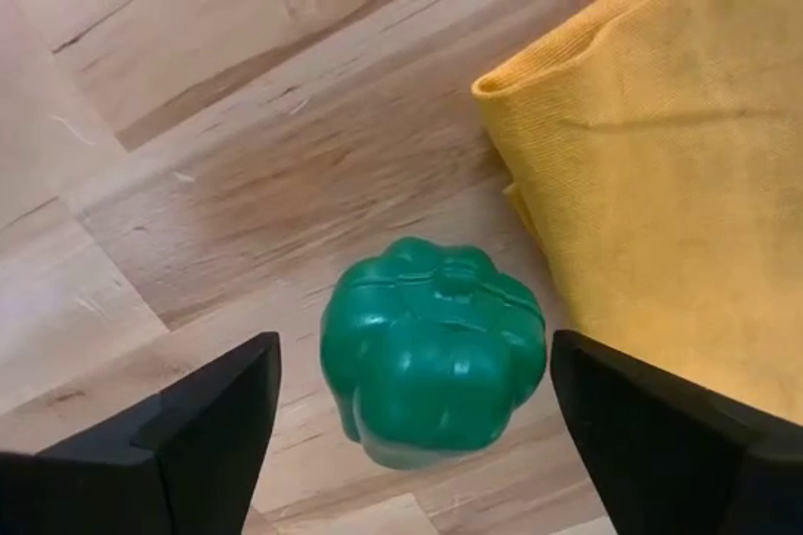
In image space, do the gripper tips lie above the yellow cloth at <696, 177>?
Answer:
No
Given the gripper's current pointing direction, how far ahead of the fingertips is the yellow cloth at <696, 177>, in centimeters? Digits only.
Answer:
0.6
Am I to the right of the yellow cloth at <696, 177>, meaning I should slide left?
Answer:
No
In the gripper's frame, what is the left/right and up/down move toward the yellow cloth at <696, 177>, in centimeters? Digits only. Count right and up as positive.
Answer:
5.7, 3.8
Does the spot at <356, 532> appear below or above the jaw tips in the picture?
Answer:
Below
